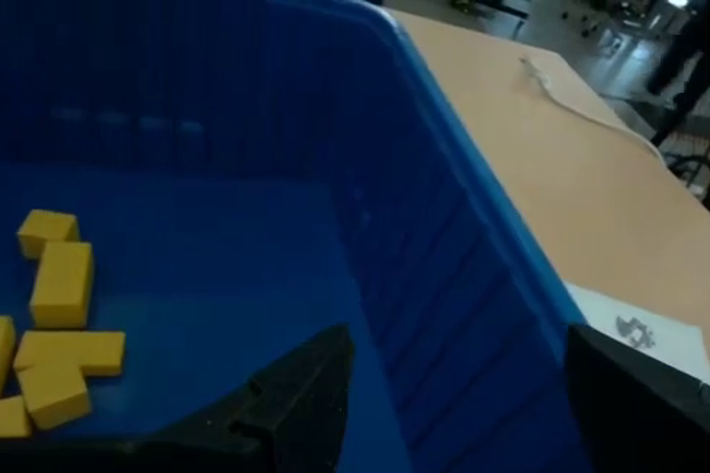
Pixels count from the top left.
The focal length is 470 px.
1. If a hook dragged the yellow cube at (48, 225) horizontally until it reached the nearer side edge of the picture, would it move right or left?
left
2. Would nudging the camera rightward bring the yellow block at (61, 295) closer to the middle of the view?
no
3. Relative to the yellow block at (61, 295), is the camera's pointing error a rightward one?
yes
